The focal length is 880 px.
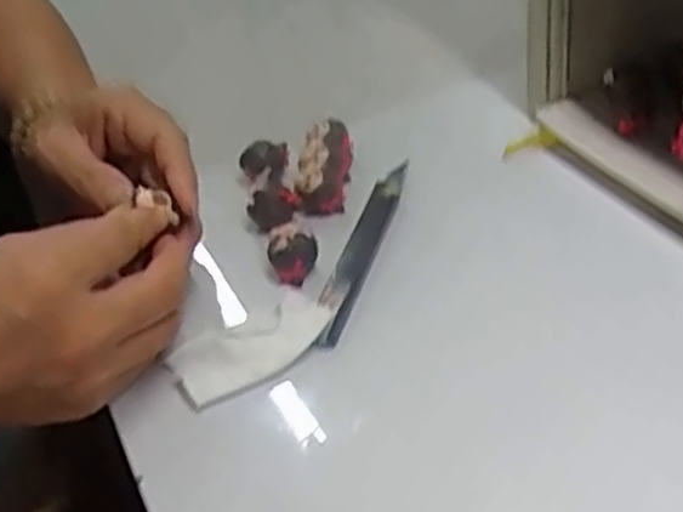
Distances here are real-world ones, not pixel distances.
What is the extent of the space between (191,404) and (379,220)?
0.145 meters

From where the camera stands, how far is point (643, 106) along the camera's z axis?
0.467m

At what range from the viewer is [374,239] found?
1.456 ft

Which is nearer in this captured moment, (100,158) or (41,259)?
(41,259)

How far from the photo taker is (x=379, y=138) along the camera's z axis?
1.828ft

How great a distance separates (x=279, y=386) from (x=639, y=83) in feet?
0.868

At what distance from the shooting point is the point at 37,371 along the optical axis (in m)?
0.328

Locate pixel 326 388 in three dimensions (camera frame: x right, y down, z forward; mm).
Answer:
(-6, 58, 385)

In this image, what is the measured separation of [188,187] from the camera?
1.323ft

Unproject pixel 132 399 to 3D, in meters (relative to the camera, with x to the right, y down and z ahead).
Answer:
(-0.090, 0.062, 0.380)

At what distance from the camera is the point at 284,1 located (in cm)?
77.0

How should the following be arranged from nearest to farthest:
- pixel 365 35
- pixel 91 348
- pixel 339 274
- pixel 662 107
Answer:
pixel 91 348, pixel 339 274, pixel 662 107, pixel 365 35

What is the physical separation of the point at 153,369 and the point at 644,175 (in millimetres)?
259

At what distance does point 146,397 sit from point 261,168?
0.522 feet

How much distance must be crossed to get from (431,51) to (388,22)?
75 millimetres

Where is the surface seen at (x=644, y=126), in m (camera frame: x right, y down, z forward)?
(0.160, -0.068, 0.458)

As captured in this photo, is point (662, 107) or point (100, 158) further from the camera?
point (662, 107)

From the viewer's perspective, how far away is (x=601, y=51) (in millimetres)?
484

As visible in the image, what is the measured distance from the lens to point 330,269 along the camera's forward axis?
0.424 m

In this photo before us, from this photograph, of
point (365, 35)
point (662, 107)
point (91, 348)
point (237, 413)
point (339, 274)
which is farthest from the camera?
point (365, 35)

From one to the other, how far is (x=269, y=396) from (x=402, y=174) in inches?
6.55

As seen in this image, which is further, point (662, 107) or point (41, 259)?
point (662, 107)

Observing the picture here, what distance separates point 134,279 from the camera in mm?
351
